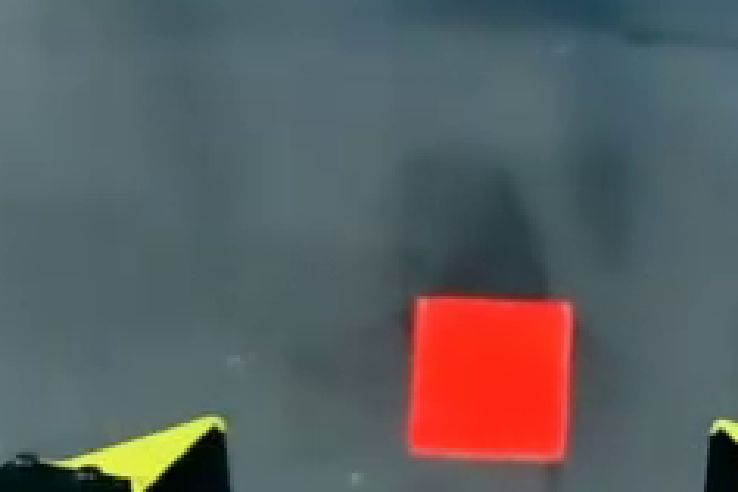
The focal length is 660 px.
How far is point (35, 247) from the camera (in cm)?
15.0
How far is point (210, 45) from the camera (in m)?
0.162
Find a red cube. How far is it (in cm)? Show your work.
Pixel: (490, 359)
Endpoints: (487, 460), (494, 301)
Span in the image = √((494 − 487)² + (460 − 301)²) = 159 px
Physical span ≈ 3.0 cm
Distance = focal length × physical span ÷ span in the image = 660 × 3.0 ÷ 159 = 12.5 cm
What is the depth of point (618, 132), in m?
0.157
